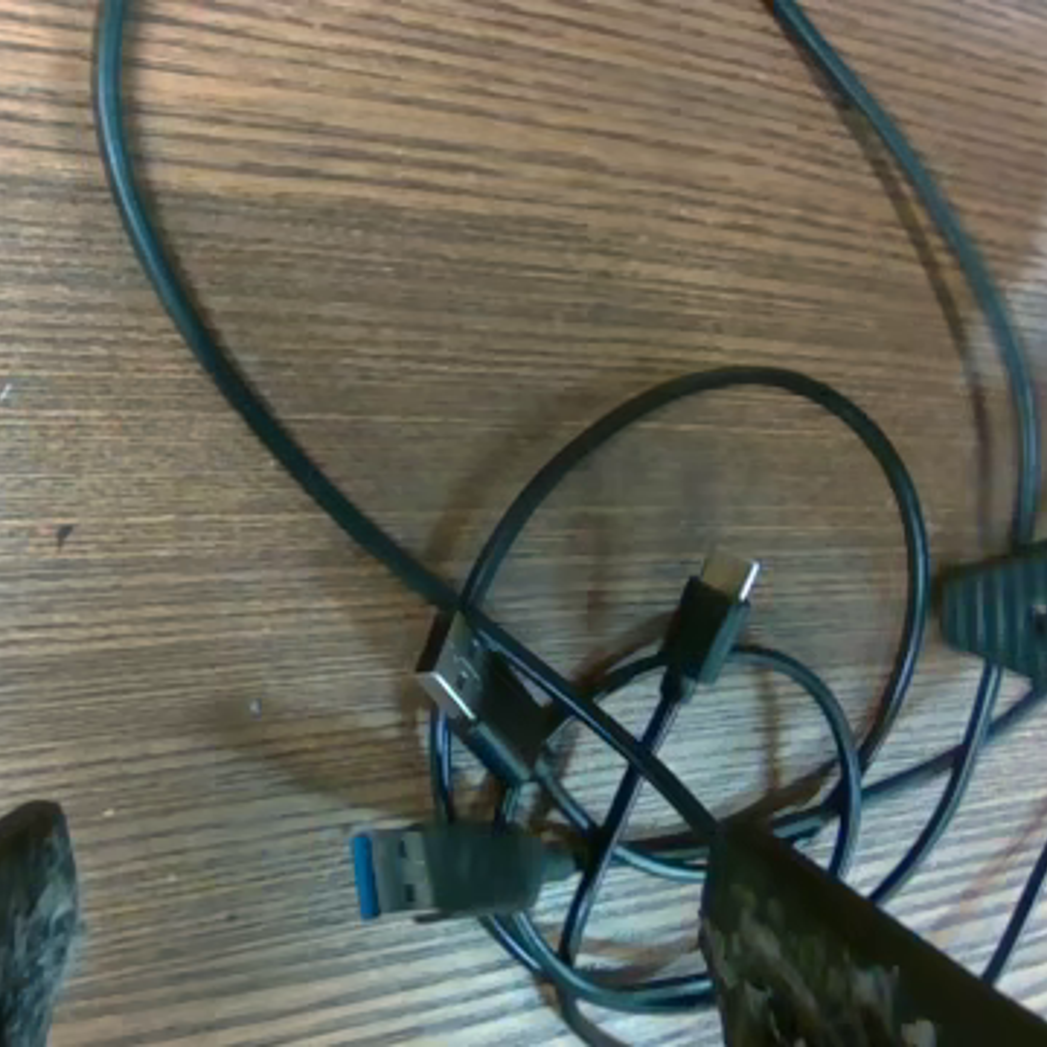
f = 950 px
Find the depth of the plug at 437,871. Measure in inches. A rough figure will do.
6 in
